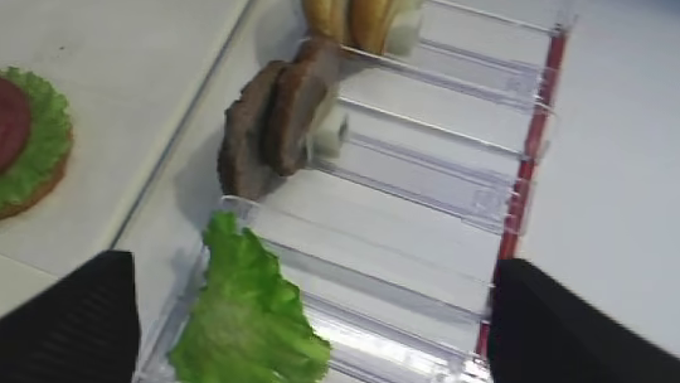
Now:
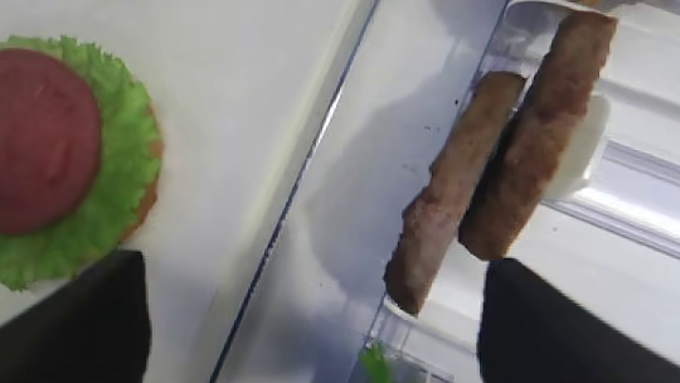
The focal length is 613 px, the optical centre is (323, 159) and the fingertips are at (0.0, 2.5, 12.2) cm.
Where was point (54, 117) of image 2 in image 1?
out of view
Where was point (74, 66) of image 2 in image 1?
[16, 83]
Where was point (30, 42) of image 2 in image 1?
out of view
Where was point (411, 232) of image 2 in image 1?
[229, 118]
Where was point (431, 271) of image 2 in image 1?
[239, 142]
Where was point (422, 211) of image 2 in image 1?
[235, 106]
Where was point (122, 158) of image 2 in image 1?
[44, 140]
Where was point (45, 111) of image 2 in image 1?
out of view
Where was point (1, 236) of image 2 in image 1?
out of view
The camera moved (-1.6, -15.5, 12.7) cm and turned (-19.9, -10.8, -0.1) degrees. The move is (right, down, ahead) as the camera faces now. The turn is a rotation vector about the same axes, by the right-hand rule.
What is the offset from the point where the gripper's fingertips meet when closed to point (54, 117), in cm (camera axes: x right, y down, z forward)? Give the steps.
Same point in image 1: out of view, so can't triangulate
Depth by eye ≈ 27.7 cm
Right of the camera ≈ -12.0 cm
Down from the camera ≈ -1.9 cm
Offset = (right, down, depth) − fingertips = (-12.0, -1.9, 27.7) − (0.0, 2.5, 12.2) = (-12.0, -4.4, 15.5) cm
Would closing now pinch that exact spot? no
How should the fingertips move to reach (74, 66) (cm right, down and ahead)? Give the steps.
Same point in image 1: (16, 83)
Lens distortion: small
Without the rotation = (16, 83) rotated by (19.9, 10.8, 0.1) degrees = (126, -138)
Disparity in y = -138 − 66 = -204 px
Pixels from centre = -138 − 159 = -297 px
Depth = (focal length × move down − pixels from centre × move ahead) / disparity = (613 × (-15.5) − (-297) × 12.7) / (-204) = (-9501.5 − (-3771.9)) / (-204) = -5729.6 / (-204) = 28.1 cm
Right of the camera = (x − centre x) × depth / focal length = (74 − 323) × 28.1 / 613 = -11.4 cm
Down from the camera = (y − centre y) × depth / focal length = (66 − 159) × 28.1 / 613 = -4.3 cm
Offset = (right, down, depth) − fingertips = (-11.4, -4.3, 28.1) − (0.0, 2.5, 12.2) = (-11.4, -6.8, 15.9) cm
Would closing now pinch that exact spot? no
